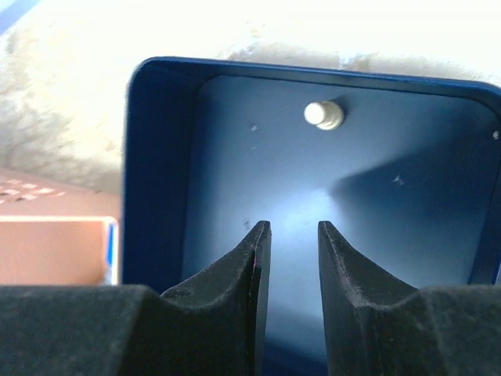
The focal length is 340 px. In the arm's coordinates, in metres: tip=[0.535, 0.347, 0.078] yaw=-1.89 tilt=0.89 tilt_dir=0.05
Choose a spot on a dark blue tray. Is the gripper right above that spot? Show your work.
Dark blue tray: pixel (409, 175)
Spot straight below the gripper: (333, 211)
Offset right in the picture: about 0.042 m
Offset up in the picture: about 0.021 m
Picture right, in the arm's axes = (cos(yaw), sin(yaw)) = (cos(-1.89), sin(-1.89)) = (-0.314, -0.949)
Picture up, in the arm's axes = (-sin(yaw), cos(yaw)) = (0.949, -0.314)
Move = offset right * picture right + offset up * picture up = 0.042 * (-0.314, -0.949) + 0.021 * (0.949, -0.314) = (0.007, -0.046) m
Goal = tip + move = (0.535, 0.347) + (0.007, -0.046) = (0.542, 0.301) m
Distance to move = sqrt(0.007^2 + (-0.046)^2) = 0.047 m
Lined up (within 0.02 m)? 0.047 >= 0.02, so no
